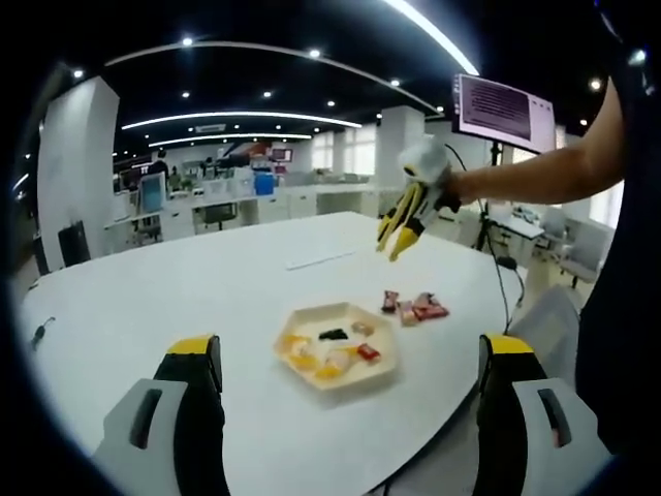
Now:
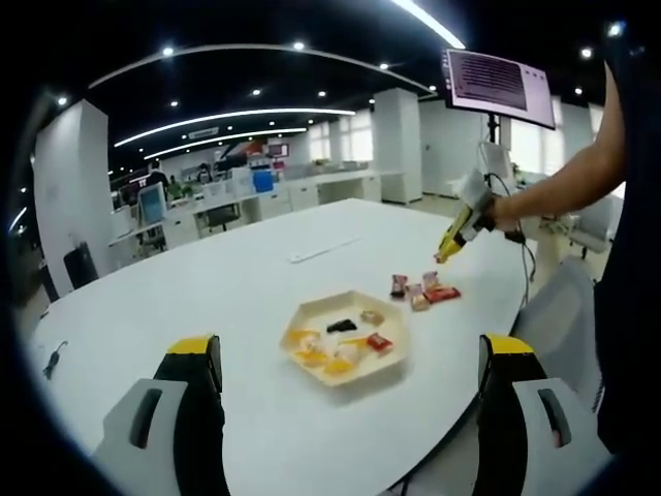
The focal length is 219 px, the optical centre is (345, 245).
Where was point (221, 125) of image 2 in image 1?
[228, 123]
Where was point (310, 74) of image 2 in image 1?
[322, 83]
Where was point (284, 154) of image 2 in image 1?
[287, 159]
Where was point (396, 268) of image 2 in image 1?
[388, 284]
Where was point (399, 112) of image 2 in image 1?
[405, 130]
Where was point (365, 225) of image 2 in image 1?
[361, 240]
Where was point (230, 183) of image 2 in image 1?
[231, 182]
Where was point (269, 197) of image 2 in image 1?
[267, 201]
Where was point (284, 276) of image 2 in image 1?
[280, 281]
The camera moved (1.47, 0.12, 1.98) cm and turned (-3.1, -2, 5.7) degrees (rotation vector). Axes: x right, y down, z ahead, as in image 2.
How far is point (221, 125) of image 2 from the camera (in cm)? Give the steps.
Match in image 1: (228, 123)
Lens distortion: too large to triangulate
Depth: about 485.6 cm
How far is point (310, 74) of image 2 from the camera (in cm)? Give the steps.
Match in image 1: (322, 83)
Lens distortion: too large to triangulate
Depth: about 326.3 cm
